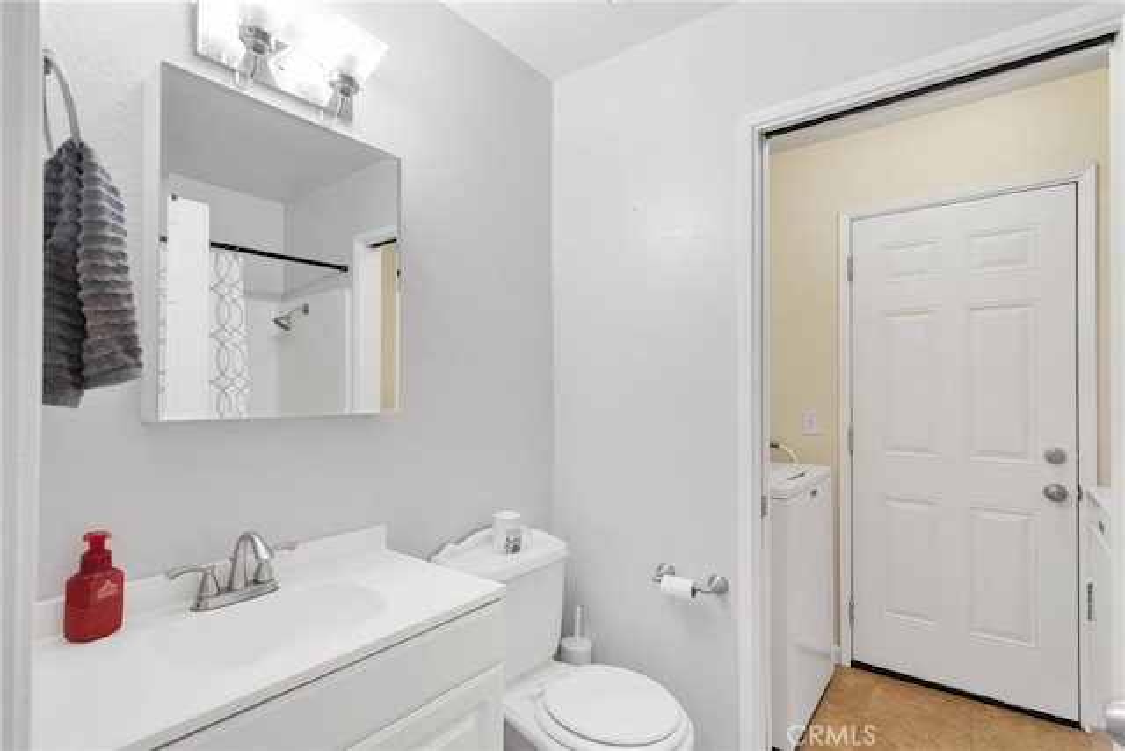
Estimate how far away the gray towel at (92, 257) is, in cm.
77.6
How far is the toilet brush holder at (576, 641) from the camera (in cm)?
186.9
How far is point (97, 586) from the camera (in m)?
0.959
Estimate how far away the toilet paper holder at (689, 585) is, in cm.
164.6
